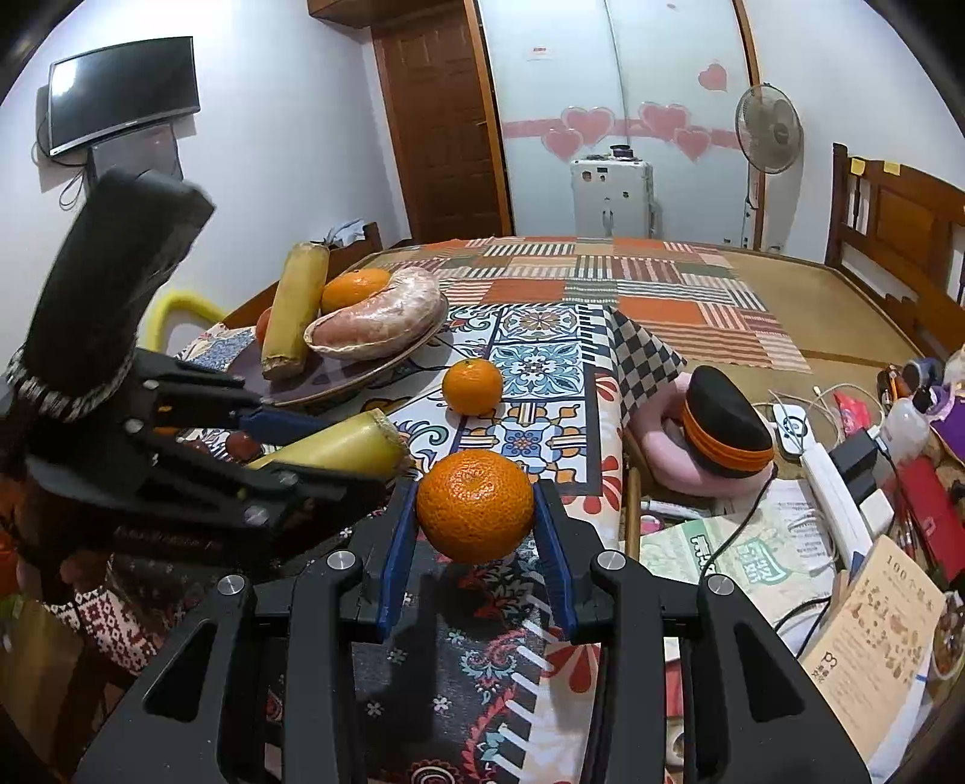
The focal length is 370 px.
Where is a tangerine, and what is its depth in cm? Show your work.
Pixel: (474, 499)
Opposite edges: (420, 520), (532, 490)
Size in pixels = √((532 − 420)² + (520 − 490)²) = 116 px
Physical size ≈ 3.5 cm
Distance = focal length × physical size ÷ size in pixels = 370 × 3.5 ÷ 116 = 11.2 cm
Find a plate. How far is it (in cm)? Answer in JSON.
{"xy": [319, 371], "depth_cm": 26.7}
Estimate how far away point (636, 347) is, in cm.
32.4
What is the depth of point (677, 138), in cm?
138.1
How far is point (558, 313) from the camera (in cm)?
30.1
